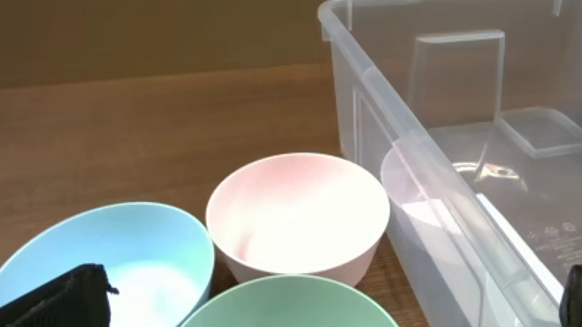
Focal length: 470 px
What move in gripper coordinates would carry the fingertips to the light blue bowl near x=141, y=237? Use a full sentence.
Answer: In the gripper's frame, the offset from the fingertips to the light blue bowl near x=141, y=237 is 13.1 centimeters left, 13.4 centimeters down and 17.6 centimeters forward.
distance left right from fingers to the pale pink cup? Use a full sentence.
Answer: Measured left/right from the fingertips, the pale pink cup sits 3.1 centimeters left.
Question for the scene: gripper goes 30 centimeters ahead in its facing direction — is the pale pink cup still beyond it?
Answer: no
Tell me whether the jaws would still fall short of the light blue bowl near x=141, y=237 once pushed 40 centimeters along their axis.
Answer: no
